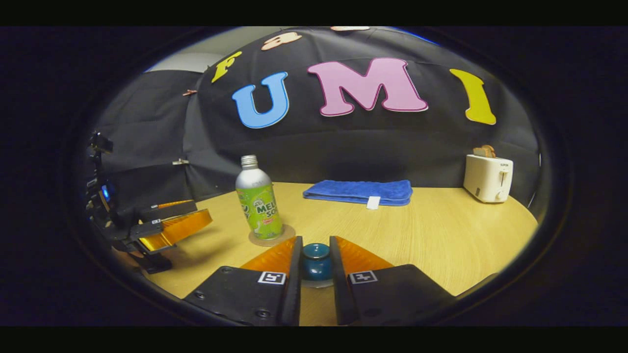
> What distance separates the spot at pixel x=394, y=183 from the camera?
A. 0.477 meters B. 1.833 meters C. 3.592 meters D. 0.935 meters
A
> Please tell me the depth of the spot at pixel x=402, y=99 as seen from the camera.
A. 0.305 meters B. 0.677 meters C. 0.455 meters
A
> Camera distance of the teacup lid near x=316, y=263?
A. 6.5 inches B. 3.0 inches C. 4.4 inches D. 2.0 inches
C
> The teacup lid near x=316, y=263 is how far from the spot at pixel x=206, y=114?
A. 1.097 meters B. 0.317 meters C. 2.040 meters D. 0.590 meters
A
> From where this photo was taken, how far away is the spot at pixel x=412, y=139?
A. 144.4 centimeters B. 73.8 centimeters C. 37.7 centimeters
C
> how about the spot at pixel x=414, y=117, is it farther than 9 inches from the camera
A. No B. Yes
B
